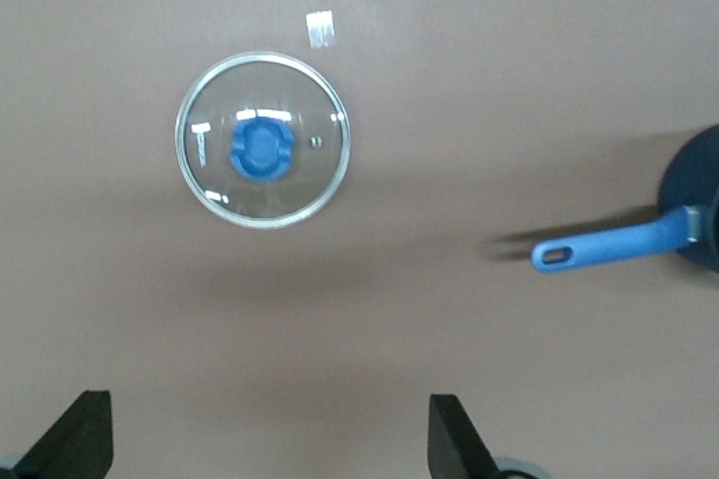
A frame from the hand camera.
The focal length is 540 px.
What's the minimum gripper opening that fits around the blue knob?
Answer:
5.4cm.
